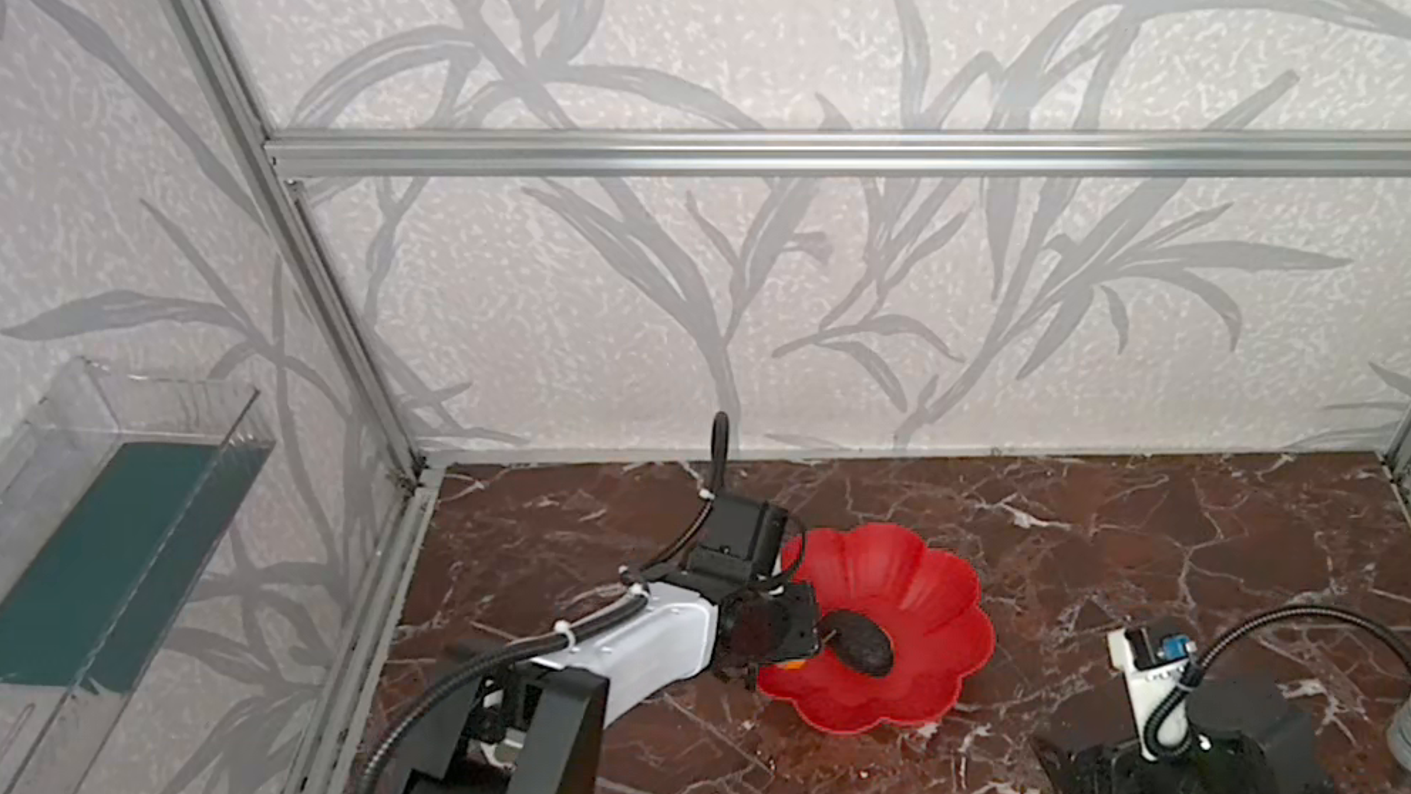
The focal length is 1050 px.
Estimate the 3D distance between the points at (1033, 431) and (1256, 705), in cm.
69.0
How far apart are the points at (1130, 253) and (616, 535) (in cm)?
62.8
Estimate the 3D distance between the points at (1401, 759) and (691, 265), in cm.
84.3
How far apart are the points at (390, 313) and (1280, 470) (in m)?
1.017
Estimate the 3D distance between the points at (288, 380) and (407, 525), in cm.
22.4
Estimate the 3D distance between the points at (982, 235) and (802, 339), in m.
0.226
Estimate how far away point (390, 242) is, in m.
1.051
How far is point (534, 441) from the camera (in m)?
1.261
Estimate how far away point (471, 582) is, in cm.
112.9
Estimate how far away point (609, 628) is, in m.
0.637
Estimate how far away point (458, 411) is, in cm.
122.3
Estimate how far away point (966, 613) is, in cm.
105.6
